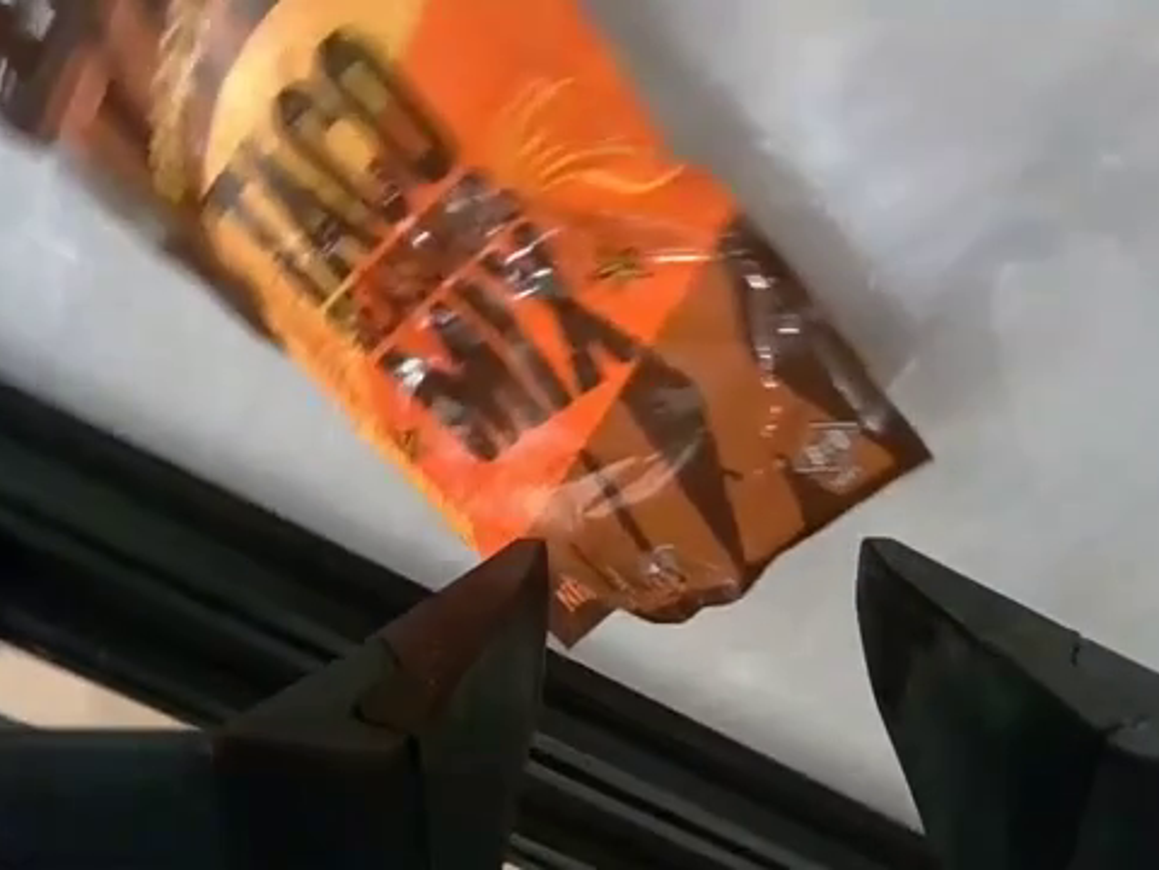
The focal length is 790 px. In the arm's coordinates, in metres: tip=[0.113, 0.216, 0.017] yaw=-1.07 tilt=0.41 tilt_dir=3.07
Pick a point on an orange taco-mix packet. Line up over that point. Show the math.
Orange taco-mix packet: at (397, 167)
Where the gripper would land: (713, 577)
Offset right in the picture: about -0.039 m
Offset up in the picture: about 0.053 m
Picture right, in the arm's axes = (cos(yaw), sin(yaw)) = (cos(-1.07), sin(-1.07)) = (0.480, -0.877)
Picture up, in the arm's axes = (-sin(yaw), cos(yaw)) = (0.877, 0.480)
Move = offset right * picture right + offset up * picture up = -0.039 * (0.480, -0.877) + 0.053 * (0.877, 0.480) = (0.028, 0.060) m
Target = tip + move = (0.113, 0.216) + (0.028, 0.060) = (0.141, 0.276) m
Distance to move = sqrt(0.028^2 + 0.060^2) = 0.066 m
Already lined up (within 0.02 m)? 0.066 >= 0.02, so no
